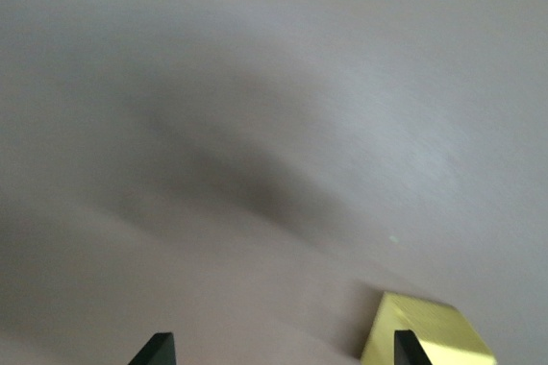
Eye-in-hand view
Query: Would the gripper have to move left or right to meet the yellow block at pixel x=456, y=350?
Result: right
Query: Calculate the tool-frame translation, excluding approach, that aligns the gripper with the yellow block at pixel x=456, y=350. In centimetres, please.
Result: 9.9 centimeters right / 3.7 centimeters down
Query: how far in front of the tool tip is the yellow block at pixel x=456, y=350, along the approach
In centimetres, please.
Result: 5.4 centimeters
